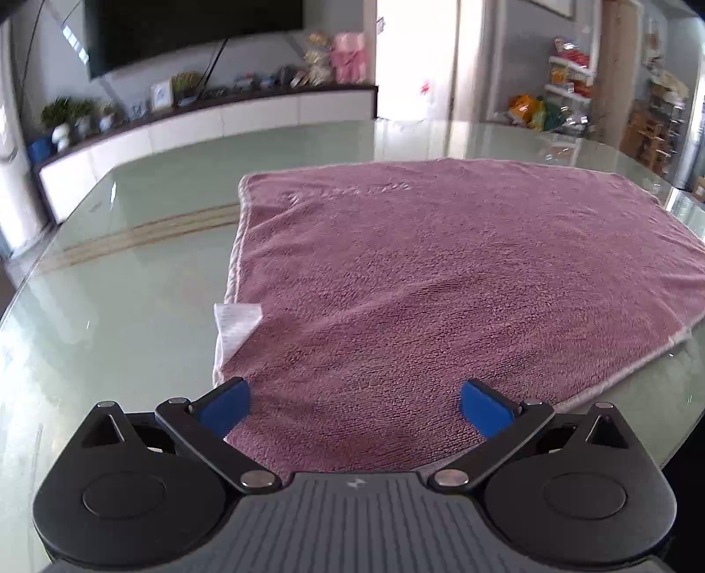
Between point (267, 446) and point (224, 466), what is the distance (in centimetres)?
7.4

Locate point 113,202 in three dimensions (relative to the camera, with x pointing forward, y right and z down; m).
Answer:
(0.351, -0.326, -0.134)

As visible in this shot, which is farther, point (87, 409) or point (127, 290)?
point (127, 290)

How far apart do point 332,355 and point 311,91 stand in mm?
1583

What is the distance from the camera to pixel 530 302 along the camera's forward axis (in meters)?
0.194

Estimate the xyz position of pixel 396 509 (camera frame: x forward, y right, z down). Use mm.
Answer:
(51, 8, 38)

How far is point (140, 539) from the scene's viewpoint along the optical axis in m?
0.036

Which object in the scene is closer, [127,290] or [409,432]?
[409,432]

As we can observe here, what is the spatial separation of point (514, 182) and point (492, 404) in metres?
0.328

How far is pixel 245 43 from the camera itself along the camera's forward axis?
51.33 inches

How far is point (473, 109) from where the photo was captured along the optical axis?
1.872 meters

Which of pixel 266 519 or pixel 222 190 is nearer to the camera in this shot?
pixel 266 519

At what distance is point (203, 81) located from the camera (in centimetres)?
137.4

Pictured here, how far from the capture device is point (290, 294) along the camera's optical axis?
204 millimetres

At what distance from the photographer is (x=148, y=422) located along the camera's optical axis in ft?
0.266

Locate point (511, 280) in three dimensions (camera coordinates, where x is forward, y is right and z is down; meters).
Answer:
(0.210, 0.110, -0.014)

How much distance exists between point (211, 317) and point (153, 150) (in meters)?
1.626

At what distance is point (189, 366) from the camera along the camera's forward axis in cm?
16.5

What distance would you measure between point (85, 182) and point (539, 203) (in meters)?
1.972

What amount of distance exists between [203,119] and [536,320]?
1.645 meters

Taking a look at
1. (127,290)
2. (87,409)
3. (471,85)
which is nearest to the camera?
(87,409)

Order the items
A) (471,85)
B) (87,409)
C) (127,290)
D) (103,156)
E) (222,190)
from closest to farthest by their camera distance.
(87,409), (127,290), (222,190), (103,156), (471,85)

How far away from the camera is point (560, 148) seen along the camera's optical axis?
522 millimetres
